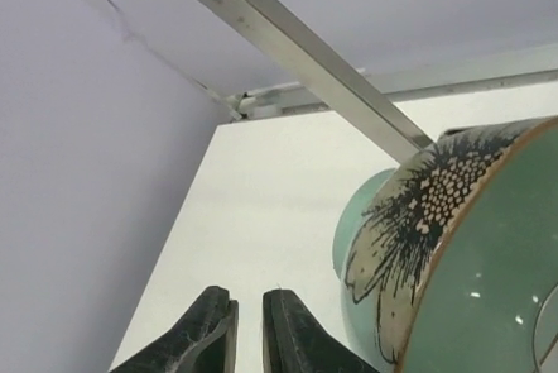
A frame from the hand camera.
Which side of the fingers is the green bowl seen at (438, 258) on, and how far over in mm? No need to be exact. Digits only. Positive means right. -> +50
